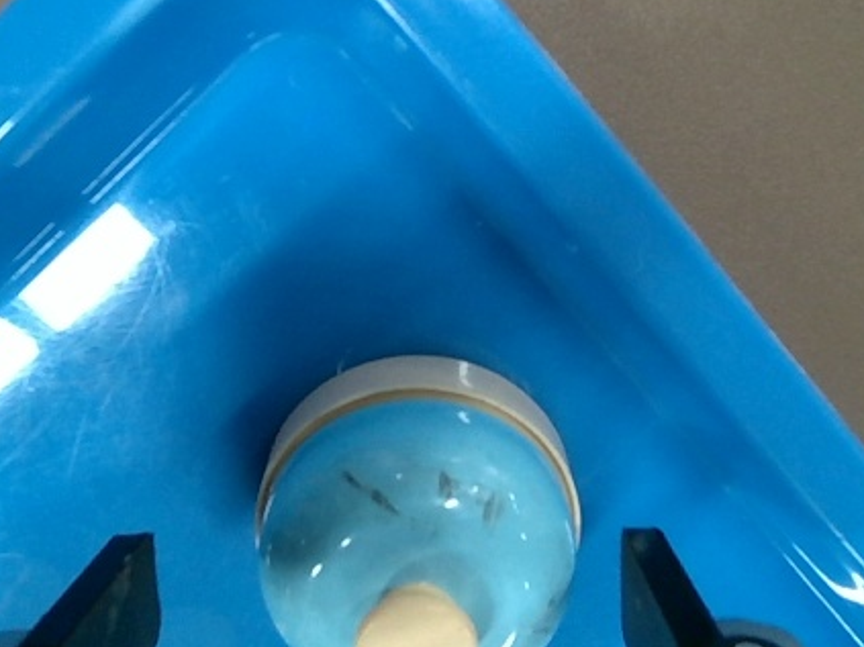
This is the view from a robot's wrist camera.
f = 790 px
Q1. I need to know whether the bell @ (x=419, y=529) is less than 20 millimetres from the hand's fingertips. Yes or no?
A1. no

